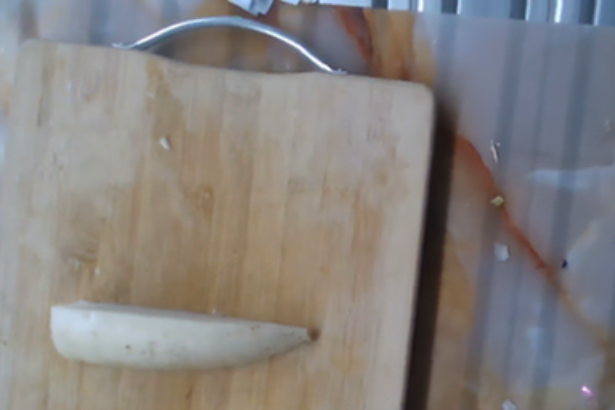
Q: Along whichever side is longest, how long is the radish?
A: My estimate is 12.1 cm.
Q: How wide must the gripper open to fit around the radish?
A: Just about 3.0 cm.
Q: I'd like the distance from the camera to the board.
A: The depth is 40.8 cm.
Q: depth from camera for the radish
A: Close to 38.1 cm.
